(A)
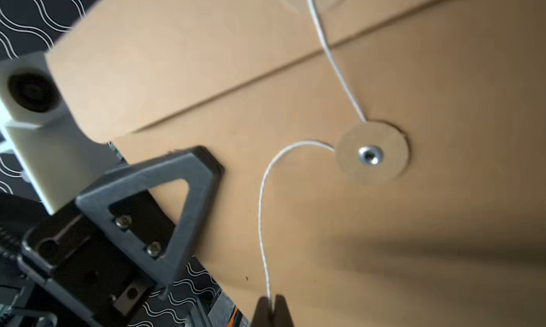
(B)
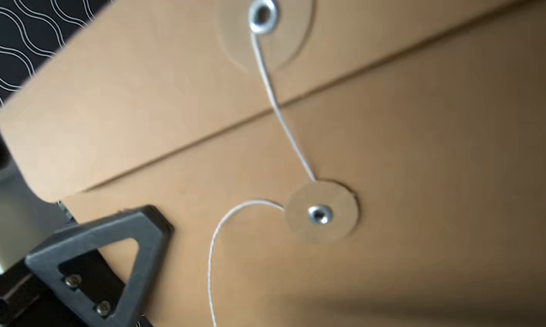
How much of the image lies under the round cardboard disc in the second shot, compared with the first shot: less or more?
less
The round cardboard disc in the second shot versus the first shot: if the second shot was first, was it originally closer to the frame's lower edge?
yes
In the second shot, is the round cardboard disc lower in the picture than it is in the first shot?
yes
